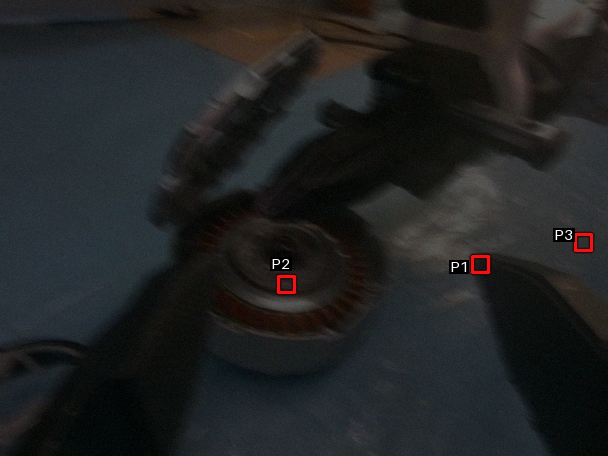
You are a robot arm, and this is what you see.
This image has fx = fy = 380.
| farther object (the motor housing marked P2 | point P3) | Point P3. |
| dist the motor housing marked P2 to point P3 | 249 mm. |
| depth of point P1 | 98 mm. |
